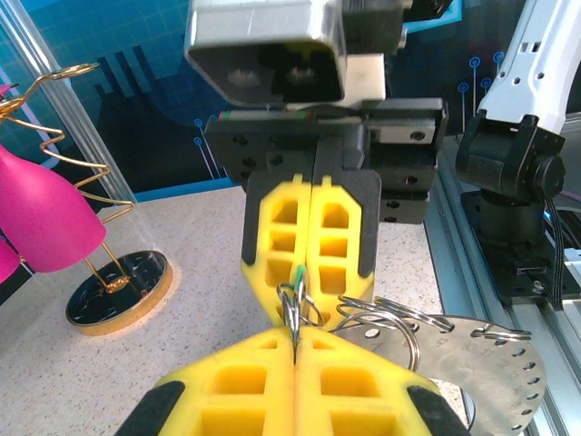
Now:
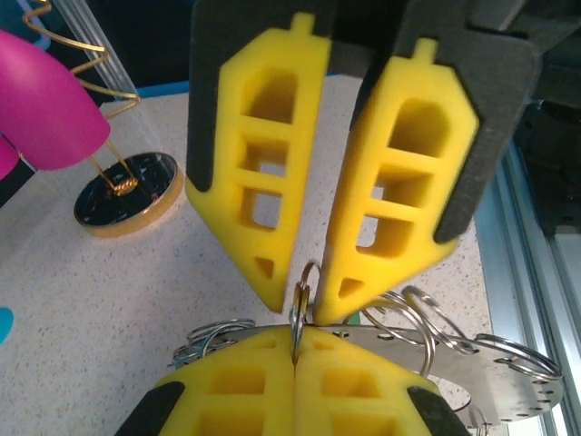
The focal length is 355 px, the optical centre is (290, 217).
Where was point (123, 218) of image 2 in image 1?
[113, 315]
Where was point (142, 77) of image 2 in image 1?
[139, 184]
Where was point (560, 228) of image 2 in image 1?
[515, 299]
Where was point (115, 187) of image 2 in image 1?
[108, 285]
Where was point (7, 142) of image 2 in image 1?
[12, 248]
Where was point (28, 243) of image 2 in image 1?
[16, 346]
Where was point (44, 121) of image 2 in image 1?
[48, 229]
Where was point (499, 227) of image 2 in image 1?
[463, 302]
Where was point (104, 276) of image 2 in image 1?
[90, 375]
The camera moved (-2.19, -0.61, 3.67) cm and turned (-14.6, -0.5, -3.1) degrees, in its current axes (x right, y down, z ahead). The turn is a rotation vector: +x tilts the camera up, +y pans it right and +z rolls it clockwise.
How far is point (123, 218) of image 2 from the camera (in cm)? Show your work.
Match in image 1: (113, 315)
Lens distortion: small
Without the rotation = (113, 315) rotated by (14.6, 0.5, 3.1) degrees = (120, 213)
Disparity in y = 213 − 218 = -5 px, too small to triangulate
Estimated depth ≈ 44.9 cm
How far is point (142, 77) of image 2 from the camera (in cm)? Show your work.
Match in image 1: (139, 184)
Lens distortion: small
Without the rotation = (139, 184) rotated by (14.6, 0.5, 3.1) degrees = (138, 80)
Disparity in x = 138 − 142 = -4 px, too small to triangulate
Estimated depth ≈ 79.1 cm
